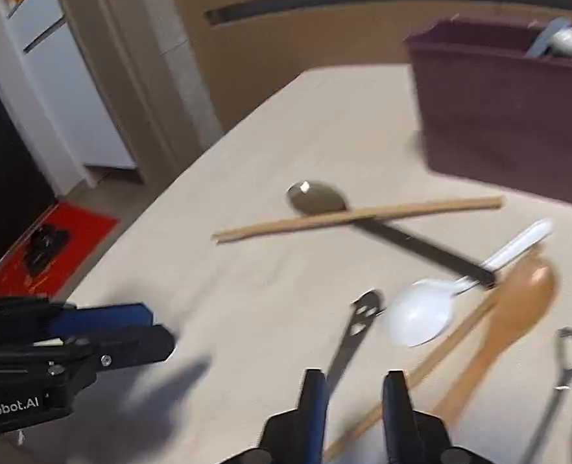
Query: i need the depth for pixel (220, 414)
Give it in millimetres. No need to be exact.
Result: 196 mm
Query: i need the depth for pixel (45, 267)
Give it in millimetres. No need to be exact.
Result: 1389 mm
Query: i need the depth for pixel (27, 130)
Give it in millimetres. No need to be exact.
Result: 1547 mm
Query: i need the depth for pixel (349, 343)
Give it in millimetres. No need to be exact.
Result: 203 mm
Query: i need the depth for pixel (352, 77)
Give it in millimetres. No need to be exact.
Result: 473 mm
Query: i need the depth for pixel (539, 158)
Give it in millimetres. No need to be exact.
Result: 218 mm
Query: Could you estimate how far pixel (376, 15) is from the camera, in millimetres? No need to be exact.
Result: 436 mm
